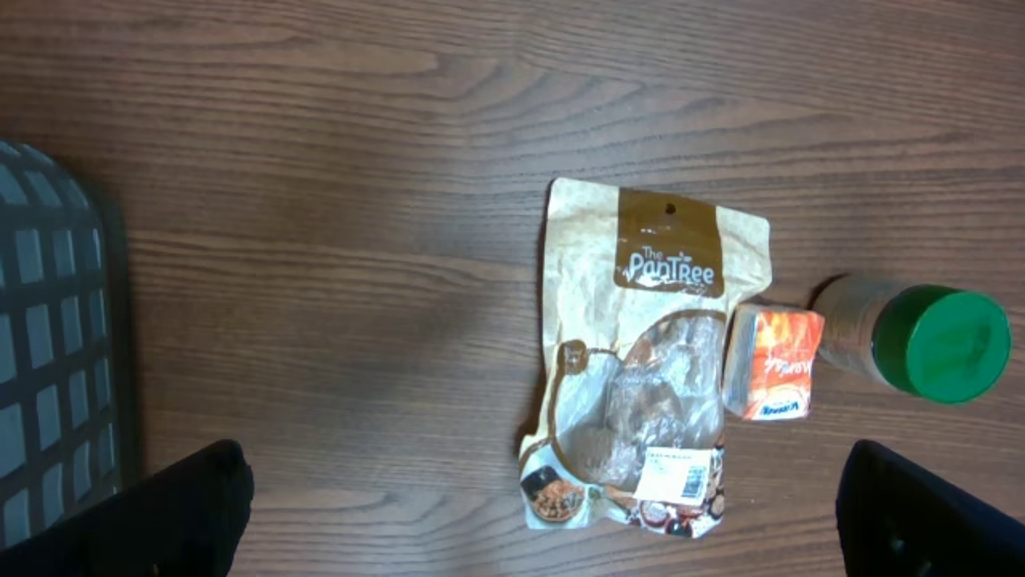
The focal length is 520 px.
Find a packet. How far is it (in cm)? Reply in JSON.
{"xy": [657, 257], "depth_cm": 32.0}
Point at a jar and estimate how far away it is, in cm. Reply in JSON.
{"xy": [916, 335], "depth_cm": 28.5}
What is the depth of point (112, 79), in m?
0.296
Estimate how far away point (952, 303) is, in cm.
28.5
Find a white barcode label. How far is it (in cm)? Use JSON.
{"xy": [675, 473], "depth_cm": 33.6}
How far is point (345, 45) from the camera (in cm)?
30.8
